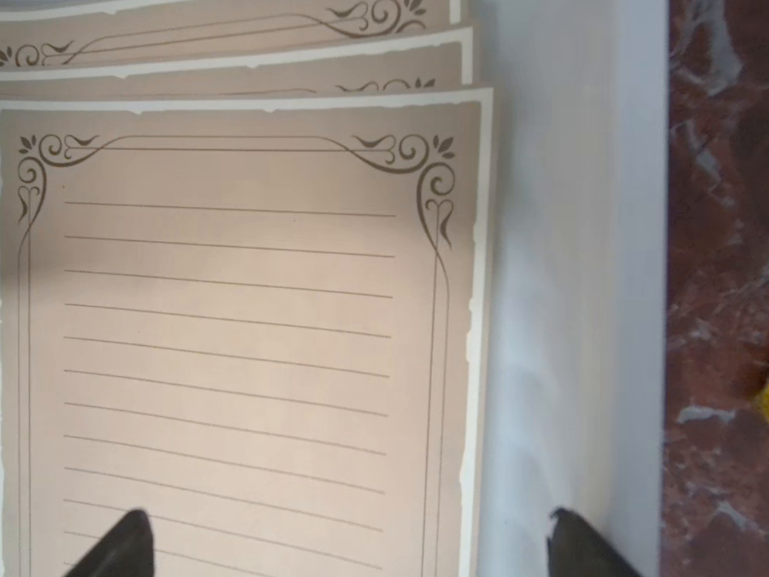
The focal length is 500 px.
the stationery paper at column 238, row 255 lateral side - left
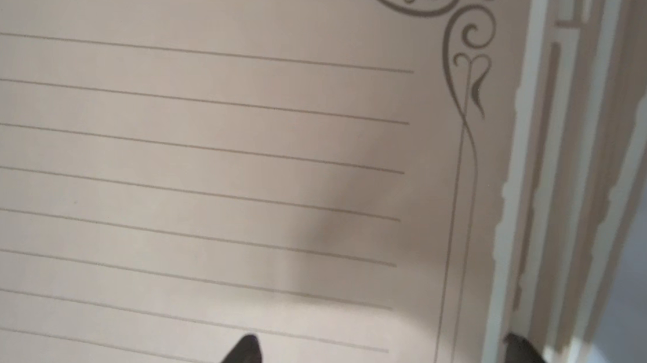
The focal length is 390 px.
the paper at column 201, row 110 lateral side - left
